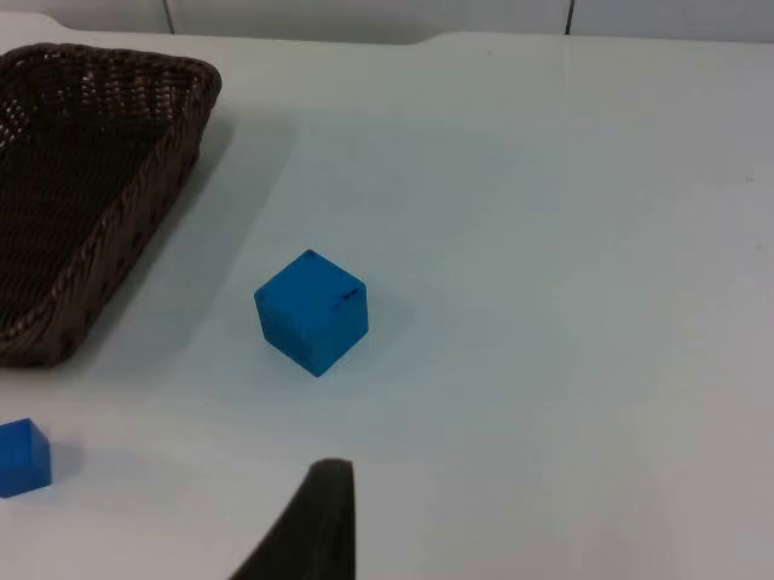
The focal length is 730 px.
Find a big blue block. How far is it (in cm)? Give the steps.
Location: (312, 311)
Edge pixels: (279, 273), (348, 348)
Size in pixels = sqrt((348 - 279)**2 + (348 - 273)**2) = 102 px
True size ~ 6.5 cm
Depth = focal length * true size / size in pixels = 730 * 6.5 / 102 = 46.5 cm
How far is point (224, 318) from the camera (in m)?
0.502
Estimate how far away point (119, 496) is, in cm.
42.0
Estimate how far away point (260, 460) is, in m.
0.431
